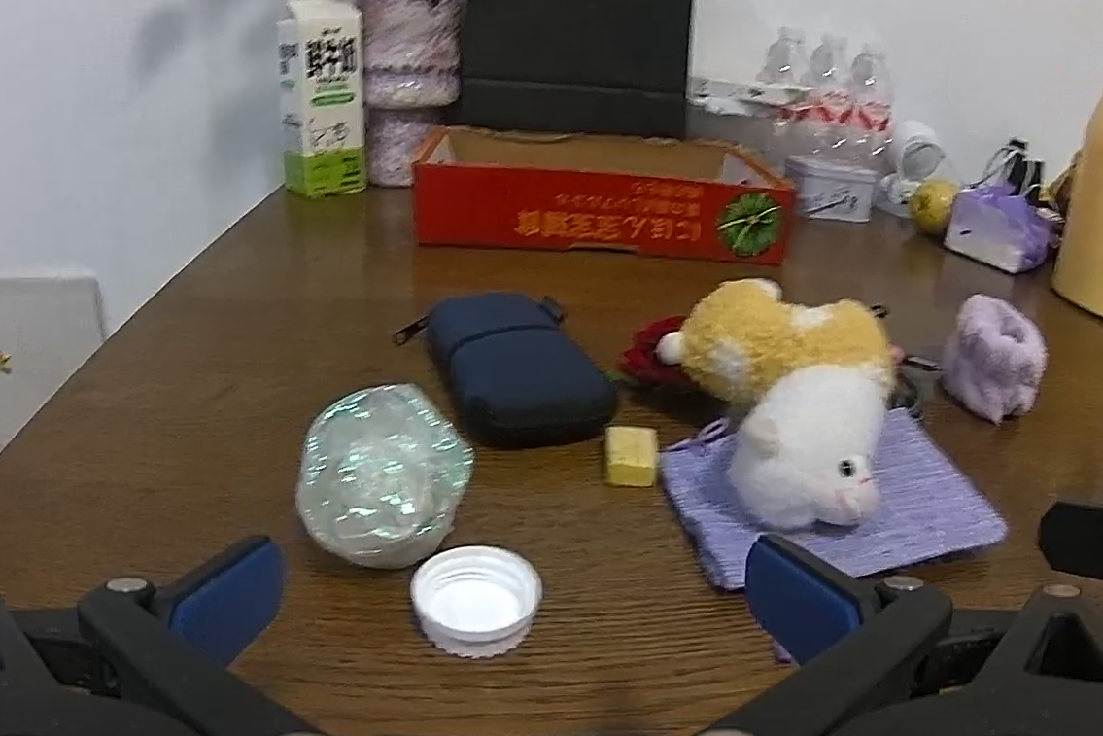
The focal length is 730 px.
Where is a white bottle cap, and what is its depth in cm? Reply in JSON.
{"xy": [476, 600], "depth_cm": 22.8}
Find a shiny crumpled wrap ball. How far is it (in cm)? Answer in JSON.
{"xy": [377, 478], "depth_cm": 23.2}
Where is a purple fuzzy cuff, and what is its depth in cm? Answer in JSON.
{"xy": [993, 368], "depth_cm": 35.9}
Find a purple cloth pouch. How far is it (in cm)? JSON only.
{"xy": [899, 503], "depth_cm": 27.8}
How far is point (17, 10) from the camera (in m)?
0.783
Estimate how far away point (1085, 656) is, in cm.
6.7
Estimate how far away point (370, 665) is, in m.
0.218
